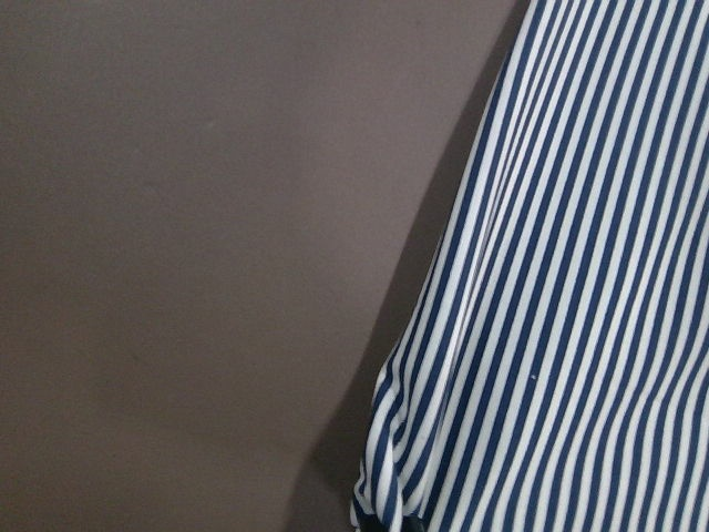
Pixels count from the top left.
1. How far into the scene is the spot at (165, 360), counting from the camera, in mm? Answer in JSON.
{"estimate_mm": 193}
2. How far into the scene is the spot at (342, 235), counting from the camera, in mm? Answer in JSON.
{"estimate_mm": 198}
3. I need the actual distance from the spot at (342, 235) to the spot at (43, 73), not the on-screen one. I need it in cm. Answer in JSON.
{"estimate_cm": 13.7}
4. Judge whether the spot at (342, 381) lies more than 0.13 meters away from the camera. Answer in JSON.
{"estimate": true}
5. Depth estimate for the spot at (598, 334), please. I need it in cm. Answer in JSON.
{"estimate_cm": 19.3}
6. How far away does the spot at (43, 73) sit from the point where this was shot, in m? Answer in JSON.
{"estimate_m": 0.206}
